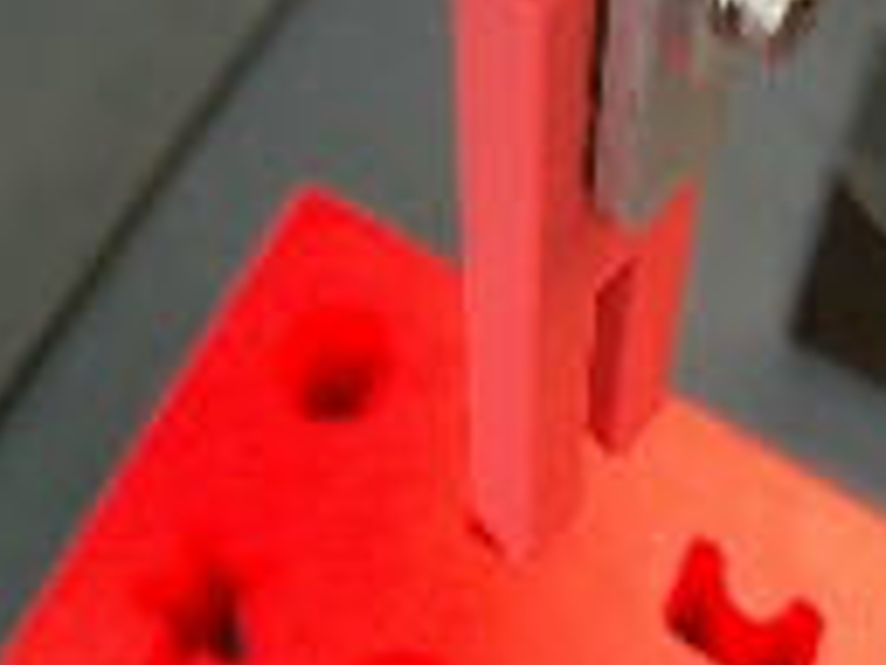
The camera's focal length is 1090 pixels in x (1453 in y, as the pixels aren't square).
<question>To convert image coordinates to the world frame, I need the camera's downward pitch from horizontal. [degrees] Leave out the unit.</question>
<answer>56</answer>
